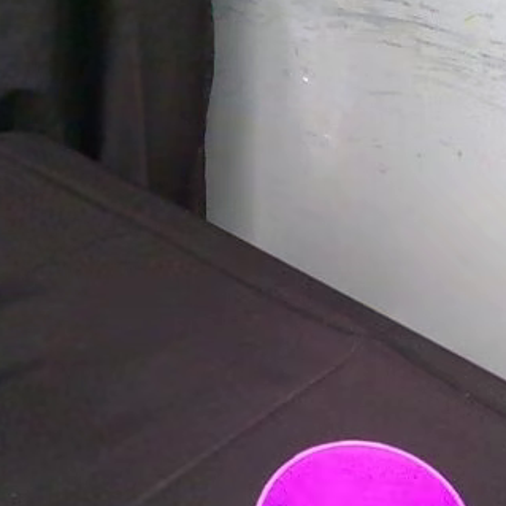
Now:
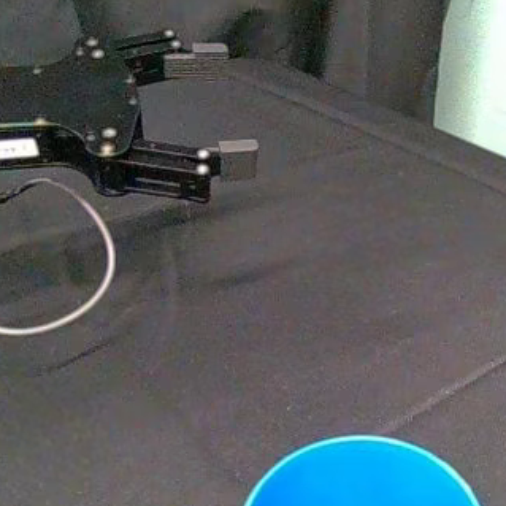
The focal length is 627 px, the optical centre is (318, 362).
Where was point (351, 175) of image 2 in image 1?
[106, 267]
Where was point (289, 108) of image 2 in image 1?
[54, 192]
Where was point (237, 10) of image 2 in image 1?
[1, 89]
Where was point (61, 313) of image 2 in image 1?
out of view
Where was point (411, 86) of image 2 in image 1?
[185, 162]
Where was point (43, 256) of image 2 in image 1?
out of view
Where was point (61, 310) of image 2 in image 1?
out of view
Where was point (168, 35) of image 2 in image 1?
out of view
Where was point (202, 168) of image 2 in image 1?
out of view
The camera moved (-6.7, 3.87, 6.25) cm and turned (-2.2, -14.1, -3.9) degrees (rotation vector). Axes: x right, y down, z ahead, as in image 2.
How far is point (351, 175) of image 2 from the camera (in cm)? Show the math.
Same point in image 1: (106, 267)
Lens distortion: small
Without the rotation = (106, 267) rotated by (2.2, 14.1, 3.9) degrees = (274, 239)
Disparity in x = 274 - 351 = -77 px
Pixels from centre = 274 - 318 = -44 px
Depth = (focal length * move right - pixels from centre * move ahead) / disparity = (627 * (-6.7) - (-44) * 6.25) / (-77) = (-4200.9 - (-275)) / (-77) = -3925.9 / (-77) = 51.0 cm
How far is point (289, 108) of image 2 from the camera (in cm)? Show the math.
Same point in image 1: (54, 192)
Lens distortion: small
Without the rotation = (54, 192) rotated by (2.2, 14.1, 3.9) degrees = (232, 166)
Disparity in y = 166 - 108 = 58 px
Pixels from centre = 166 - 362 = -196 px
Depth = (focal length * move down - pixels from centre * move ahead) / disparity = (627 * 3.87 - (-196) * 6.25) / 58 = (2426.49 - (-1225)) / 58 = 3651.49 / 58 = 63.0 cm
